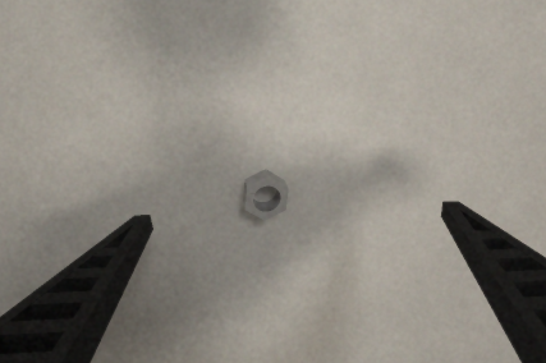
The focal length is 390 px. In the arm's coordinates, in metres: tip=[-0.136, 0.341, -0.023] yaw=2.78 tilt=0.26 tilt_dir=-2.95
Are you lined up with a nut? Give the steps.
Nut: at (270, 205)
Going straight down, the gripper lands at: (273, 167)
Offset right in the image ≈ -0.003 m
Offset up in the image ≈ -0.014 m
Image right, in the arm's axes = (cos(yaw), sin(yaw)) = (cos(2.78), sin(2.78)) = (-0.935, 0.354)
Image up, in the arm's axes = (-sin(yaw), cos(yaw)) = (-0.354, -0.935)
Move = offset right × image right + offset up × image up = -0.003 × (-0.935, 0.354) + (-0.014) × (-0.354, -0.935) = (0.008, 0.012) m
Target = tip + move = (-0.136, 0.341) + (0.008, 0.012) = (-0.128, 0.353) m
Distance to move = √(0.008² + 0.012²) = 0.014 m
Lined up (within 0.02 m)? 0.014 < 0.02, so yes
